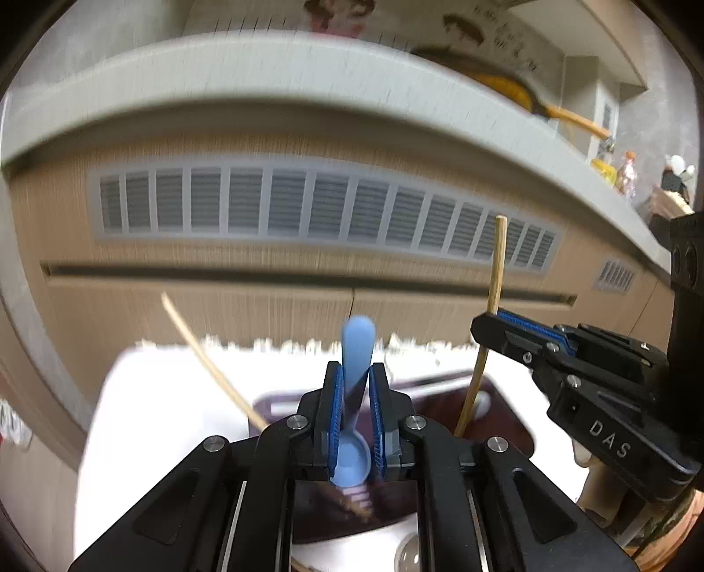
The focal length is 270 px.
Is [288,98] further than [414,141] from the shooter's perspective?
No

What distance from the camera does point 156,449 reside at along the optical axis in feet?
0.56

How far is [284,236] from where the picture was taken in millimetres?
236

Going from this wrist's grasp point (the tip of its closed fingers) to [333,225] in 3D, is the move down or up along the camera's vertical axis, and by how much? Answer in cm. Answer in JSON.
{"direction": "up", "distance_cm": 10.0}

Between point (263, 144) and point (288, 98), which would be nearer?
point (288, 98)

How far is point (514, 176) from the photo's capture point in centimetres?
23.9

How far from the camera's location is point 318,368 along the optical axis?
30.0 centimetres

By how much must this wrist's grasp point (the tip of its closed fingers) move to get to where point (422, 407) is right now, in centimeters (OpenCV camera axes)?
(5.0, 4.4, 4.7)

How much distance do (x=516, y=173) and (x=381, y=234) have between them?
0.571 ft

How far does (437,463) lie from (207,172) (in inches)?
9.64

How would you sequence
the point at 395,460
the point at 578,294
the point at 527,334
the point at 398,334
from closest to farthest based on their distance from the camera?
the point at 395,460 < the point at 527,334 < the point at 398,334 < the point at 578,294

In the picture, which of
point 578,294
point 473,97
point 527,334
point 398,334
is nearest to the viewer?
point 527,334

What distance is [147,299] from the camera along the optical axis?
0.24 metres

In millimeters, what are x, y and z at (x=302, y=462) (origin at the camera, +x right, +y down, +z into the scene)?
(-14, 47, 66)

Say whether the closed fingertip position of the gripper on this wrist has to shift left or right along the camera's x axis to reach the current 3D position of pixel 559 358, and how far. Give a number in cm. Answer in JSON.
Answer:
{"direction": "right", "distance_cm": 11.0}

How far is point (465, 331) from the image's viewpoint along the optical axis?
1.175 feet

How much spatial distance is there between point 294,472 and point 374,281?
9.42 inches

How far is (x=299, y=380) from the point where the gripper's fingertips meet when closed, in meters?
0.17

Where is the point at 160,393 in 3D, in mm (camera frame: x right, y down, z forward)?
(-207, 103, 224)

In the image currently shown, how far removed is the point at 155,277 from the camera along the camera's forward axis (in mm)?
235

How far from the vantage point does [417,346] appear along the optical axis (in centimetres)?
35.2

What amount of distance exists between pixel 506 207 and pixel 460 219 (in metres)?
0.07

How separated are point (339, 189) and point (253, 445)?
206 mm

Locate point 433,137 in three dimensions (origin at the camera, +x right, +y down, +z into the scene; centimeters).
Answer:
(7.3, -14.6, 20.8)

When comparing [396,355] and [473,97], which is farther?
[396,355]

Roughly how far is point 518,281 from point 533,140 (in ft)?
0.64

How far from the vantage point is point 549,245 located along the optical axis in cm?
30.3
